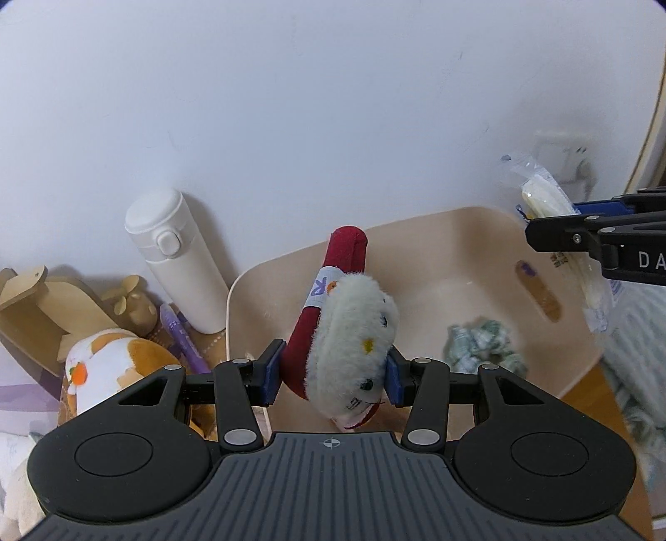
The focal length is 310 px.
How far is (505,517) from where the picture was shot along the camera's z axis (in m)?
0.035

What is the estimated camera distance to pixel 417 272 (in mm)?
338

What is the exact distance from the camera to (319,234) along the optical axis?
1.190ft

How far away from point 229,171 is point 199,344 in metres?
0.205

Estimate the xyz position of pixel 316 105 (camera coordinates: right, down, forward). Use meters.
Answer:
(-0.019, -0.160, 0.252)

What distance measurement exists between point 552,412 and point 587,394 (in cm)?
34.2

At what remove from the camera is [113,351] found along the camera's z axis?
0.219 metres

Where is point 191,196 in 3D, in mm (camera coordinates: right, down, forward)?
(-148, -84, 283)

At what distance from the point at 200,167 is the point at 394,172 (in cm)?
20.3

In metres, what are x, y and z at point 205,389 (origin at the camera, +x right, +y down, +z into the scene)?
(-0.043, 0.036, 0.090)

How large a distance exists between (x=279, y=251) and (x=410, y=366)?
0.928 ft

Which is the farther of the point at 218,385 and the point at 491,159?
the point at 491,159

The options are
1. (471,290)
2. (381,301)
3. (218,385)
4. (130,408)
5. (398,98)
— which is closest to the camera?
(130,408)

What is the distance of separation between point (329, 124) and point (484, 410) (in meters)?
0.271

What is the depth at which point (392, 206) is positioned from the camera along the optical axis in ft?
1.152

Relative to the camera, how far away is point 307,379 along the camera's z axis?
0.115 metres

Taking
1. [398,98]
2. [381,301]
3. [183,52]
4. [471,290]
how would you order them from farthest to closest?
[471,290] > [398,98] > [183,52] > [381,301]

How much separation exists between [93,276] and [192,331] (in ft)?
0.521

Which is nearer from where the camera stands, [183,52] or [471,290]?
[183,52]

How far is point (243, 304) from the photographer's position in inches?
10.34

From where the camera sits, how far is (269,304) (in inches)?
11.73

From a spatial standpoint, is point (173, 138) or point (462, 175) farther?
point (462, 175)

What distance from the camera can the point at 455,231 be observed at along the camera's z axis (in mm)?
321
